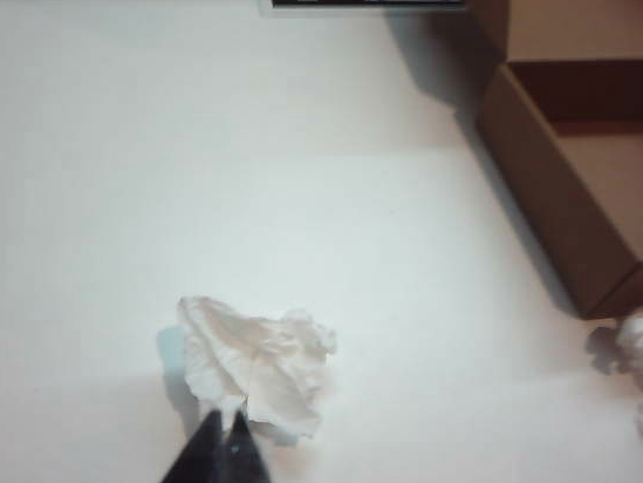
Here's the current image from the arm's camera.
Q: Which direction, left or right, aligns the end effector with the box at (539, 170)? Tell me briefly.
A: It's right for the box at (539, 170).
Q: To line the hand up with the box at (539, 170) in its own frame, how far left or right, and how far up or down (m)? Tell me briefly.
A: You'd move 0.184 m right and 0.069 m down.
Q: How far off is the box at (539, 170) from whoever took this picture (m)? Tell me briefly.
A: Close to 0.364 m.
